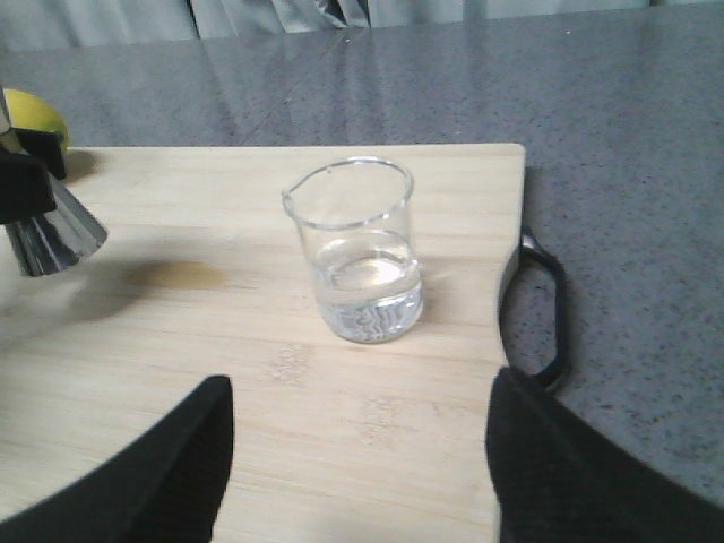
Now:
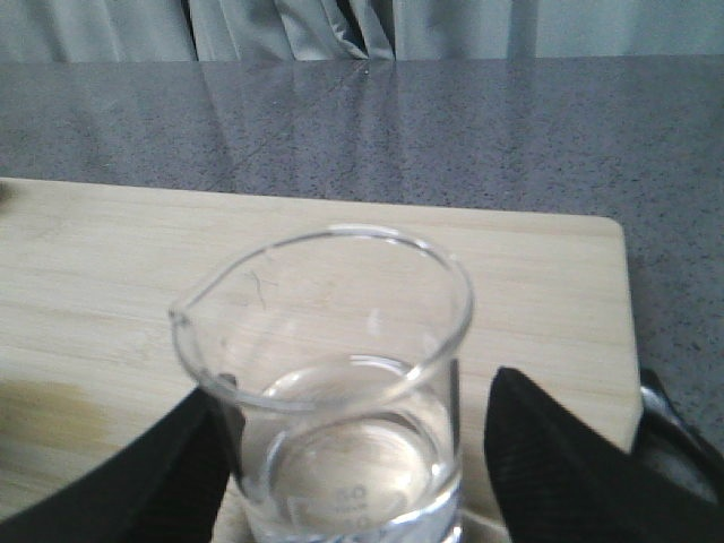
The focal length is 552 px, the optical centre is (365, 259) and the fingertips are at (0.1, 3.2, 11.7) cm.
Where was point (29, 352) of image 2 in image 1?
[162, 248]
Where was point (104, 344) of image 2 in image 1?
[207, 241]
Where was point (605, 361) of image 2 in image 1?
[501, 222]
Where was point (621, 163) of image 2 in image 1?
[540, 104]
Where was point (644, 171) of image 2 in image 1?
[554, 109]
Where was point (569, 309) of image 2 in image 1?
[484, 198]
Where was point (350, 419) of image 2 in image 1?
[363, 256]
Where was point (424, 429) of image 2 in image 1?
[397, 257]
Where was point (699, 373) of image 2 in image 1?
[563, 230]
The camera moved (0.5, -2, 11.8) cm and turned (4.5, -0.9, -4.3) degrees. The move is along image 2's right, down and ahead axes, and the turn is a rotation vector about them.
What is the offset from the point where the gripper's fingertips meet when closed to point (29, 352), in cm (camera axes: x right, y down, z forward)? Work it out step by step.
Same point in image 1: (162, 248)
Lens distortion: small
Corrected for the turn = (162, 248) rotated by (-4.5, 0.9, 4.3) degrees = (171, 276)
Shift in x = 171 - 29 = 142 px
Pixels from centre = 171 - 365 = -194 px
Depth = (focal length × move right - pixels from centre × move ahead) / shift = (552 × 0.5 - (-194) × 11.8) / 142 = (276 - (-2289.2)) / 142 = 2565.2 / 142 = 18.1 cm
Right of the camera = (x - centre x) × depth / focal length = (29 - 365) × 18.1 / 552 = -11.0 cm
Down from the camera = (y - centre y) × depth / focal length = (352 - 259) × 18.1 / 552 = 3.0 cm
From the fingertips = (right, down, depth) - fingertips = (-11.0, 3.0, 18.1) - (0.1, 3.2, 11.7) = (-11.1, -0.2, 6.4) cm
Would the fingertips close on that exact spot? no
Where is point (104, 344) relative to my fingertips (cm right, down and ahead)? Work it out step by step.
Same point in image 1: (207, 241)
Lens distortion: small
Corrected for the turn = (207, 241) rotated by (-4.5, 0.9, 4.3) degrees = (217, 273)
Shift in x = 217 - 104 = 113 px
Pixels from centre = 217 - 365 = -148 px
Depth = (focal length × move right - pixels from centre × move ahead) / shift = (552 × 0.5 - (-148) × 11.8) / 113 = (276 - (-1746.4)) / 113 = 2022.4 / 113 = 17.9 cm
Right of the camera = (x - centre x) × depth / focal length = (104 - 365) × 17.9 / 552 = -8.5 cm
Down from the camera = (y - centre y) × depth / focal length = (344 - 259) × 17.9 / 552 = 2.8 cm
From the fingertips = (right, down, depth) - fingertips = (-8.5, 2.8, 17.9) - (0.1, 3.2, 11.7) = (-8.6, -0.4, 6.2) cm
Would the fingertips close on that exact spot? no
